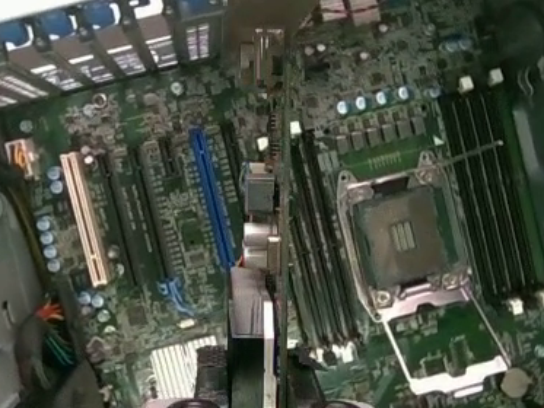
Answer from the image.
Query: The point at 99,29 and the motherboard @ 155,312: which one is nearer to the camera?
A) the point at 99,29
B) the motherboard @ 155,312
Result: A) the point at 99,29
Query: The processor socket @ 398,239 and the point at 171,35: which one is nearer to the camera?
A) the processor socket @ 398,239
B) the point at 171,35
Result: B) the point at 171,35
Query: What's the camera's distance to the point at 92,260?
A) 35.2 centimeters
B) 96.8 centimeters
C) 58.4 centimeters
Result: A) 35.2 centimeters
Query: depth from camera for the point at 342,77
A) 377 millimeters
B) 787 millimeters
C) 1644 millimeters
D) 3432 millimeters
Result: A) 377 millimeters
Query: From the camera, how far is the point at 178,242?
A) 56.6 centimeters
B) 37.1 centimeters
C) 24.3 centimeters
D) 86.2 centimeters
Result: B) 37.1 centimeters
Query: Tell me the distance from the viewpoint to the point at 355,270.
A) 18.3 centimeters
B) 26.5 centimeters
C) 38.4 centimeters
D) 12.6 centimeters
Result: C) 38.4 centimeters
